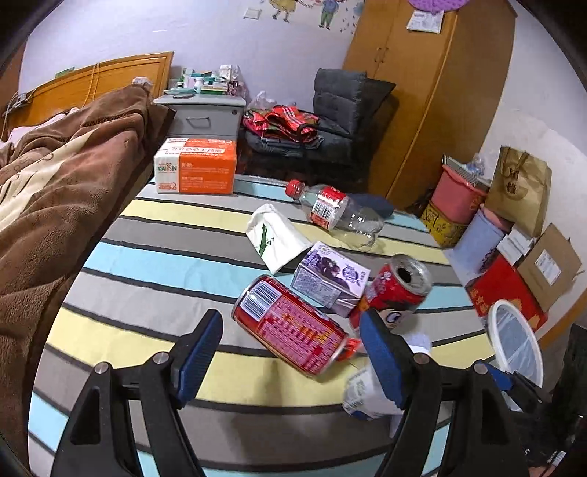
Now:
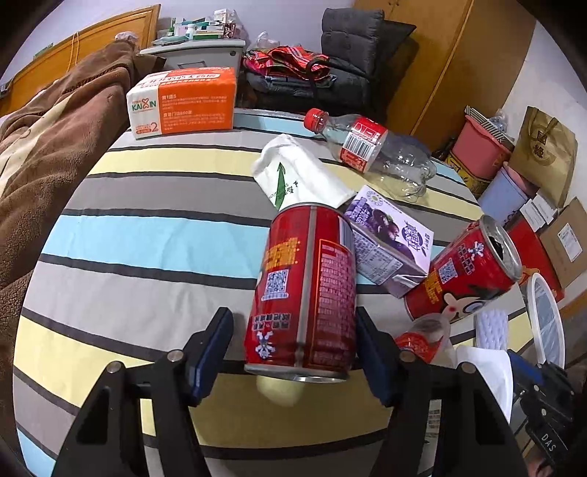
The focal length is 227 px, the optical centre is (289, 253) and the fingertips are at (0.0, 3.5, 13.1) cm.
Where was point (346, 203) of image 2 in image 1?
[305, 253]
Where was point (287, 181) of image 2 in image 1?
[267, 237]
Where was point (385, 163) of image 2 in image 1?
[349, 221]
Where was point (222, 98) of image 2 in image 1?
[225, 170]
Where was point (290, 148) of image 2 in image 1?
[270, 214]
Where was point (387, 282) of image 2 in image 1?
[334, 305]
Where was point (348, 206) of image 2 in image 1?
[305, 255]
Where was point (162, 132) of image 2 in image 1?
[179, 191]
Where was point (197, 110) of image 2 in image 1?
[207, 177]
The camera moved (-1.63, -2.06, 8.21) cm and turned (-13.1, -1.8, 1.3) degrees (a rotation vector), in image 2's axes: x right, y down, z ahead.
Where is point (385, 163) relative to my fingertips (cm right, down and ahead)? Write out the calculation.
Match in image 1: (349, 221)
Lens distortion: too large to triangulate
Depth ≈ 19.9 cm
Right of the camera ≈ 9.6 cm
Down from the camera ≈ -9.0 cm
From the fingertips = (right, down, depth) - fingertips = (9.6, -9.0, 19.9) - (0.0, 3.5, 13.1) = (9.6, -12.5, 6.8) cm
Between the fingers? no
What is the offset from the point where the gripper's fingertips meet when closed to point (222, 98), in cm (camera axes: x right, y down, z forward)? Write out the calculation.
Match in image 1: (225, 170)
Lens distortion: too large to triangulate
Depth ≈ 19.5 cm
Right of the camera ≈ -7.3 cm
Down from the camera ≈ -16.7 cm
From the fingertips = (right, down, depth) - fingertips = (-7.3, -16.7, 19.5) - (0.0, 3.5, 13.1) = (-7.3, -20.2, 6.4) cm
Between the fingers? no
